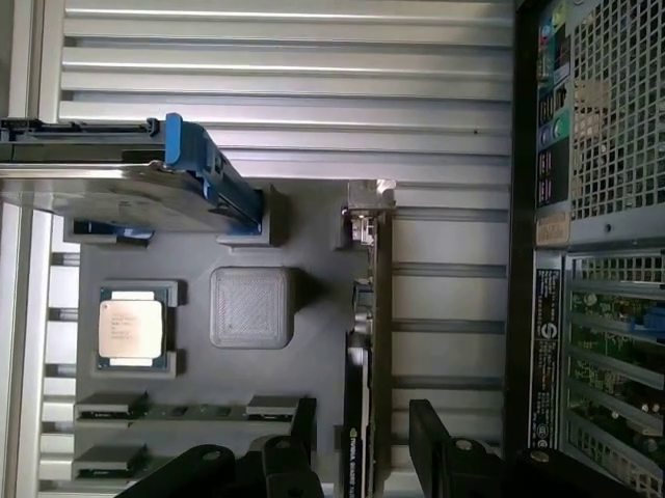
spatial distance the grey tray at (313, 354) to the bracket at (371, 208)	15 cm
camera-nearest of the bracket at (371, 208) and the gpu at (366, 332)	the bracket
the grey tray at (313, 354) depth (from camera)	28 cm
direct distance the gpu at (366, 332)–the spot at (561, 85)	19 cm
